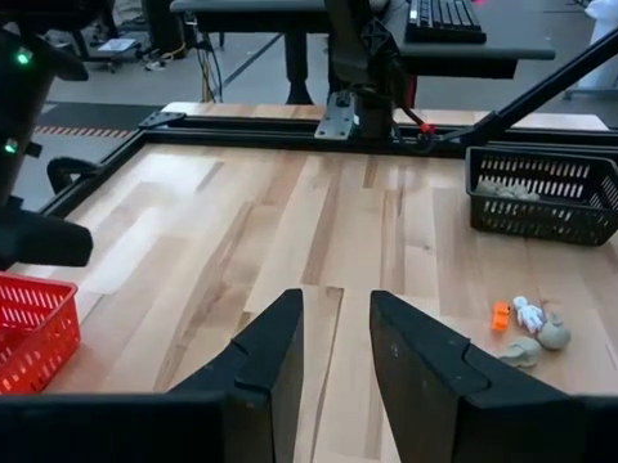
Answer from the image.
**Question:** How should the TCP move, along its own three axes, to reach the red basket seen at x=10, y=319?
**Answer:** Move the gripper 10.6 in left, 5.6 in down and 8.8 in forward.

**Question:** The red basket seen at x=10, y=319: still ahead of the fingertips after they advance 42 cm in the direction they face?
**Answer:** No.

